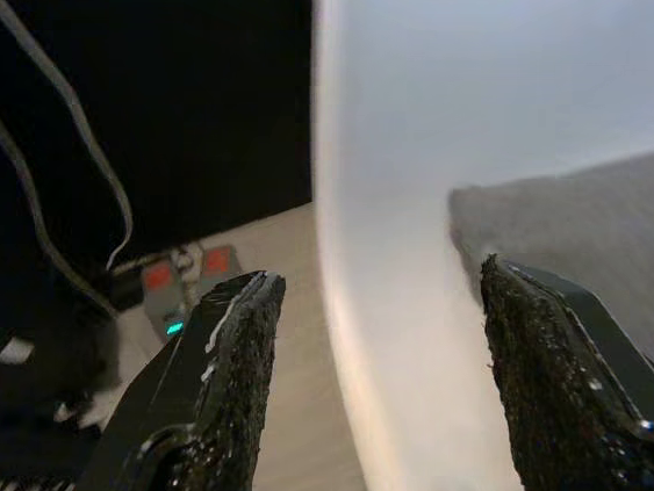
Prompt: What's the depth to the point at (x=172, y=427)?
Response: 6.2 cm.

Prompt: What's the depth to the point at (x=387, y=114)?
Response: 33.6 cm.

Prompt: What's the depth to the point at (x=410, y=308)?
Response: 34.8 cm.

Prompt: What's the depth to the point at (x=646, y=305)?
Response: 24.1 cm.

